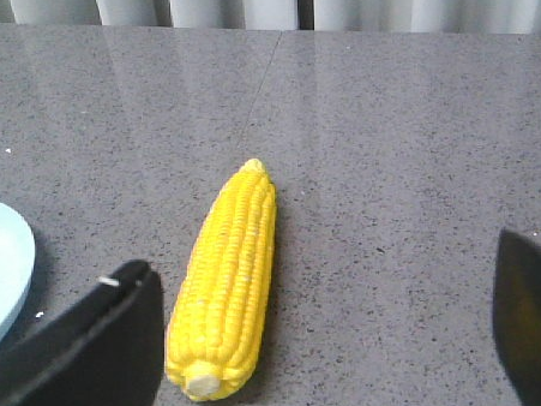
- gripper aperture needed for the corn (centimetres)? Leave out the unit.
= 4.5
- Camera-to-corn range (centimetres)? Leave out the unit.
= 29.1
